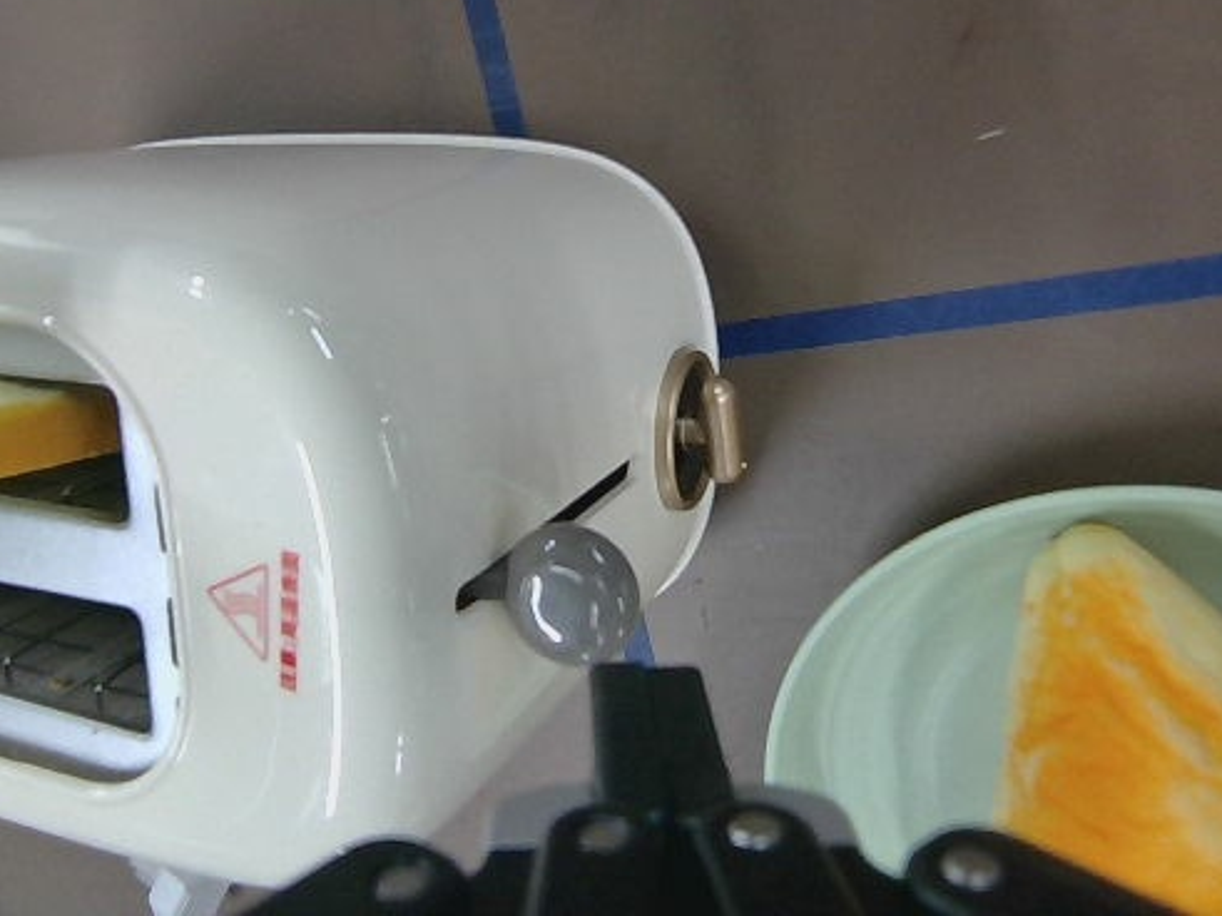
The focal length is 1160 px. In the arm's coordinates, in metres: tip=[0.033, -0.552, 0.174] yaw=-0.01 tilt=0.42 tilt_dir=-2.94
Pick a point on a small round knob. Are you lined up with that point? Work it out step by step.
Small round knob: at (573, 603)
Where the gripper would land: (855, 414)
Gap right in the image ≈ -0.020 m
Gap up in the image ≈ 0.006 m, ignoring height (the point only appears below the landing spot because of the viewpoint)
Image right, in the arm's axes = (cos(yaw), sin(yaw)) = (cos(-0.01), sin(-0.01)) = (1.000, -0.010)
Image up, in the arm's axes = (-sin(yaw), cos(yaw)) = (0.010, 1.000)
Move = gap right * image right + gap up * image up = -0.020 * (1.000, -0.010) + 0.006 * (0.010, 1.000) = (-0.020, 0.006) m
Goal = tip + move = (0.033, -0.552) + (-0.020, 0.006) = (0.013, -0.546) m
Distance to move = sqrt((-0.020)^2 + 0.006^2) = 0.021 m
Lined up (within 0.02 m)? 0.021 >= 0.02, so no
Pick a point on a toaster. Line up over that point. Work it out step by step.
Toaster: at (225, 648)
Where the gripper would land: (855, 414)
Gap right in the image ≈ -0.077 m
Gap up in the image ≈ -0.004 m
Image right, in the arm's axes = (cos(yaw), sin(yaw)) = (cos(-0.01), sin(-0.01)) = (1.000, -0.010)
Image up, in the arm's axes = (-sin(yaw), cos(yaw)) = (0.010, 1.000)
Move = gap right * image right + gap up * image up = -0.077 * (1.000, -0.010) + (-0.004) * (0.010, 1.000) = (-0.077, -0.003) m
Goal = tip + move = (0.033, -0.552) + (-0.077, -0.003) = (-0.044, -0.555) m
Distance to move = sqrt((-0.077)^2 + (-0.003)^2) = 0.077 m
Lined up to begin with (within 0.02 m)? 0.077 >= 0.02, so no
